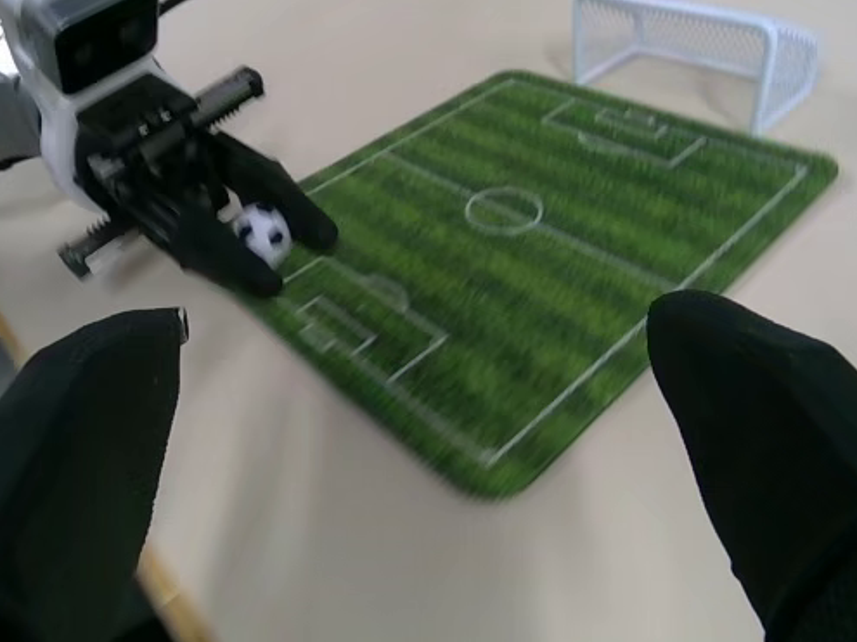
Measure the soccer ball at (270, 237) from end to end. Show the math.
Actual span ≈ 2.4 cm
Edges: (242, 209), (288, 255)
Span in the image = √((288 - 242)² + (255 - 209)²) = 65 px
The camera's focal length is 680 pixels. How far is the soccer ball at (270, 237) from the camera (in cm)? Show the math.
Depth = focal length · actual span / span in the image = 680 · 2.4 / 65 = 25.1 cm
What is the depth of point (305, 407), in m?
0.246
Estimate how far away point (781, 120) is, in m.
0.342
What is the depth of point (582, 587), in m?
0.182
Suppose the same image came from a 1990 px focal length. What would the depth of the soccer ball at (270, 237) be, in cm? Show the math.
Depth = focal length · actual span / span in the image = 1990 · 2.4 / 65 = 73.5 cm
